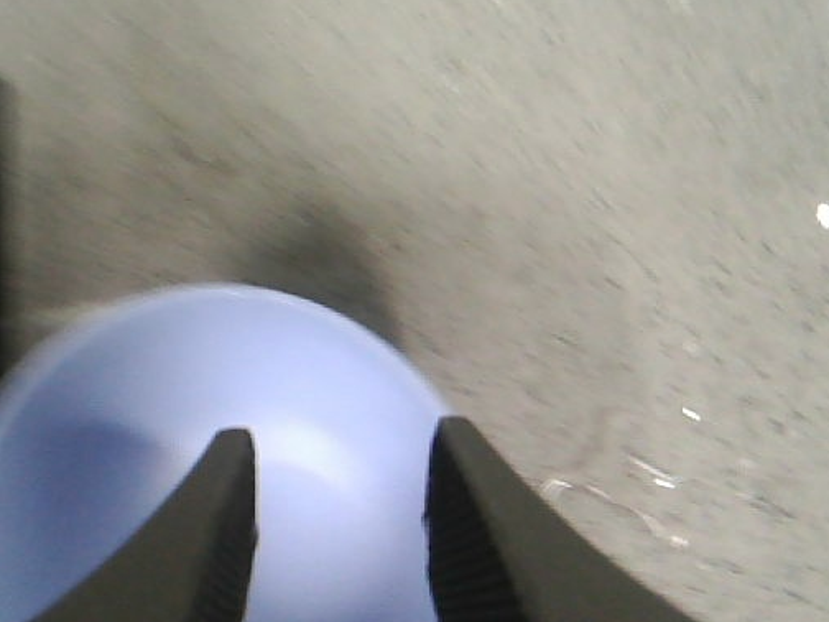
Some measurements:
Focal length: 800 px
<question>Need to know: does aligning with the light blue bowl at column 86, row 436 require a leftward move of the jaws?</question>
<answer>Yes.</answer>
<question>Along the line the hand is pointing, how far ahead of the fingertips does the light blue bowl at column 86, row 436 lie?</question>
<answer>11.6 centimeters.</answer>
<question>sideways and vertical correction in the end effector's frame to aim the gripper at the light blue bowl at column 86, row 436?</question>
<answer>7.9 centimeters to the left, 6.6 centimeters down.</answer>
